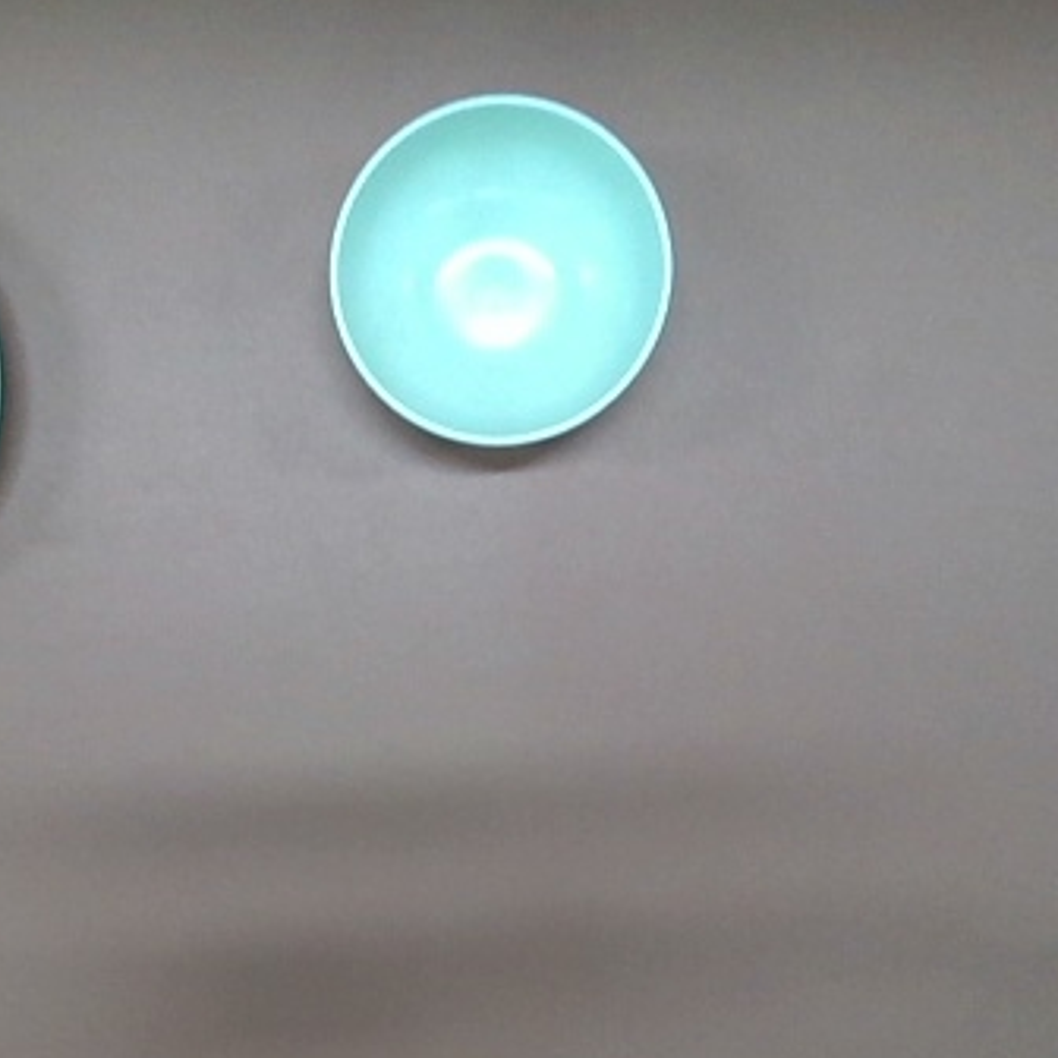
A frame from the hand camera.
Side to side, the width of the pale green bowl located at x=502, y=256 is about 136 mm.
